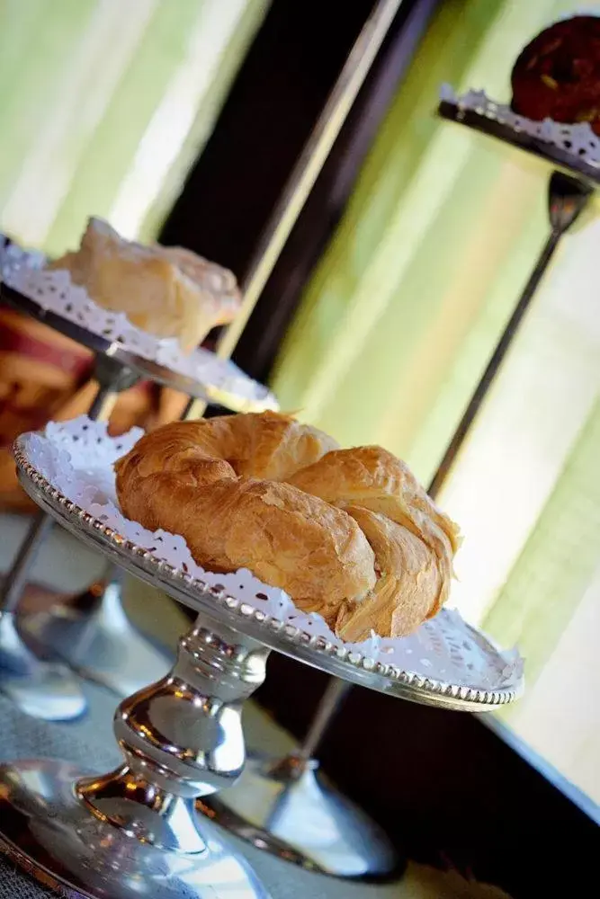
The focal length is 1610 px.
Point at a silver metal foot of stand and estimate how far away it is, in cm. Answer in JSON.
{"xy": [307, 811], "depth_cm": 95.9}
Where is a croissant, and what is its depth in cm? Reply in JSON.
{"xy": [296, 517], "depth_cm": 64.5}
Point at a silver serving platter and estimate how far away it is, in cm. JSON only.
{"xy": [263, 621], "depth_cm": 62.9}
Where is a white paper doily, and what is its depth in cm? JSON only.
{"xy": [96, 495], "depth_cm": 70.5}
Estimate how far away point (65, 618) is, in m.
1.06
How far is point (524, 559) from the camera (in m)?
0.98
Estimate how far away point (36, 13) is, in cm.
103.6
